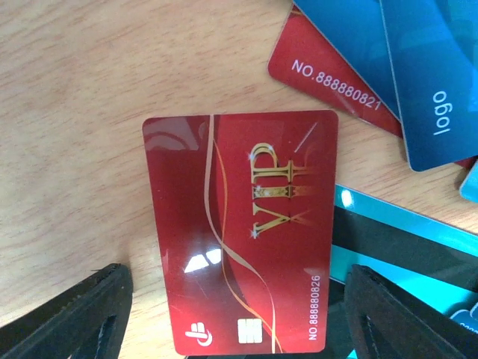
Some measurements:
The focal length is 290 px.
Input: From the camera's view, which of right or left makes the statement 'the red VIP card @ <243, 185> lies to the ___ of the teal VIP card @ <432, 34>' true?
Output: left
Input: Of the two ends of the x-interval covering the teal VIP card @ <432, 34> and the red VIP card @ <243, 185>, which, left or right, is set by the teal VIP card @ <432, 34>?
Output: right
